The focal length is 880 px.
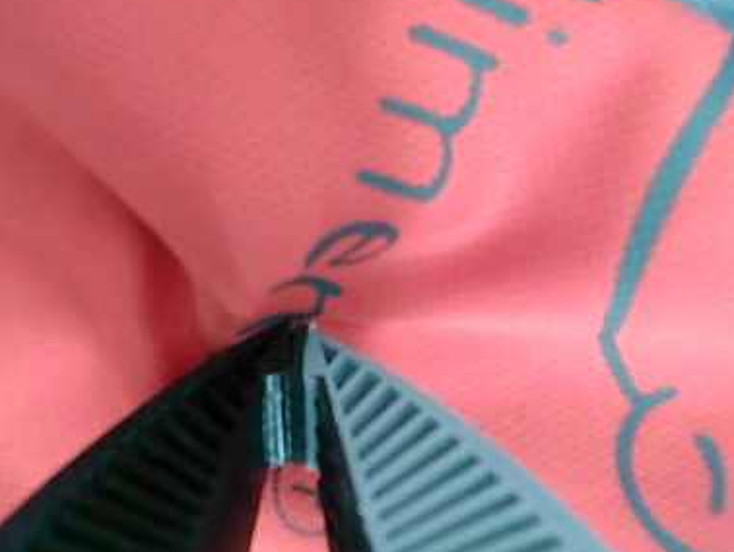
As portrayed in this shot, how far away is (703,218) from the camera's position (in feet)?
0.410

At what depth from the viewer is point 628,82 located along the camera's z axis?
0.116m

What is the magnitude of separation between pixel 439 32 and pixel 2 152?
61 mm

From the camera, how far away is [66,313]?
4.99 inches

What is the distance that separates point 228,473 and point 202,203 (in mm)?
35

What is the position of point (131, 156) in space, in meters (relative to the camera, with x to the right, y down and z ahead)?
(-0.031, -0.015, 0.112)

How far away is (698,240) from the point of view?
0.126 meters

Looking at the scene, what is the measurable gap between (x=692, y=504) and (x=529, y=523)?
2.78 inches

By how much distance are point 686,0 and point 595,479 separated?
7.2 centimetres

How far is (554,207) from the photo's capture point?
4.82 inches

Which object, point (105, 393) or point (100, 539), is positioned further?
point (105, 393)

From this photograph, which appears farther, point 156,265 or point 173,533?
point 156,265

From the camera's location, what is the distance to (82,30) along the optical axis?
4.03 inches

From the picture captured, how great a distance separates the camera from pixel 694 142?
0.120m

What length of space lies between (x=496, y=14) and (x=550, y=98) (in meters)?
0.013

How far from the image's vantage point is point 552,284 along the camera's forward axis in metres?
0.128

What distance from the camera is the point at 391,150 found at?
11.4 cm

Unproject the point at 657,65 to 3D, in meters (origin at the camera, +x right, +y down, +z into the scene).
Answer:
(0.038, -0.027, 0.116)

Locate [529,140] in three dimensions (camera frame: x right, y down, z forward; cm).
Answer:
(2.2, -1.8, 11.8)

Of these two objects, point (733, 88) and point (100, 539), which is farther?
point (733, 88)
